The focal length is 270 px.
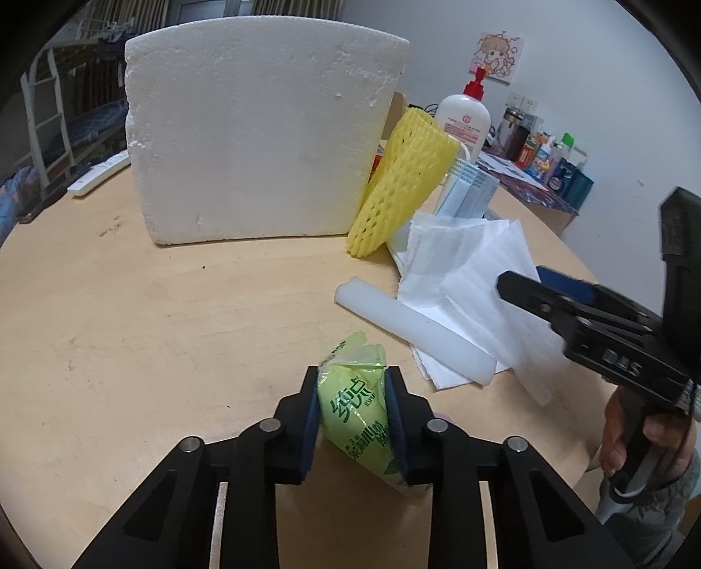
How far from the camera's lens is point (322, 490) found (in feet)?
0.316

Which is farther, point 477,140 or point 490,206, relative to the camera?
point 490,206

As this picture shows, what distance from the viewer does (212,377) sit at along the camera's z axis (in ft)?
0.390

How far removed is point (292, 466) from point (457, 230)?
0.149 meters

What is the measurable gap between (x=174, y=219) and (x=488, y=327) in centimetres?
22.7

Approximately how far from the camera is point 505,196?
1.412 ft

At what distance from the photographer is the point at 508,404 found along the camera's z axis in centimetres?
14.1

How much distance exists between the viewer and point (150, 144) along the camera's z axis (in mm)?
105

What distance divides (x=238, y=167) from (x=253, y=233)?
0.179 feet

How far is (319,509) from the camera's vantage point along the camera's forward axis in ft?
0.296

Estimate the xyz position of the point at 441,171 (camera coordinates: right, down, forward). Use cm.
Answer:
(5.2, -7.7, 13.7)

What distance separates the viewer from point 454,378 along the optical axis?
0.476 feet

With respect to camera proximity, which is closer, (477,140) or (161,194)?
(161,194)

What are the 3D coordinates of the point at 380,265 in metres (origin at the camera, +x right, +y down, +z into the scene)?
(0.021, -0.030, 0.200)

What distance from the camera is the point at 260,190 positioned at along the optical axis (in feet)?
0.525

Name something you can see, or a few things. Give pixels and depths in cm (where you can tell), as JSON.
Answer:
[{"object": "remote", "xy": [101, 175]}, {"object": "round wooden table", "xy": [132, 328], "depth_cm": 12.1}, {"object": "white foam stick", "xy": [412, 333], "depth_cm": 15.3}, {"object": "green tissue pack", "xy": [351, 420], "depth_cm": 9.1}, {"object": "big white foam block", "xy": [263, 131], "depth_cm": 12.9}]

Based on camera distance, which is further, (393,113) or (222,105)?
(393,113)

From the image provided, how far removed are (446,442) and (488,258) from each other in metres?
0.135
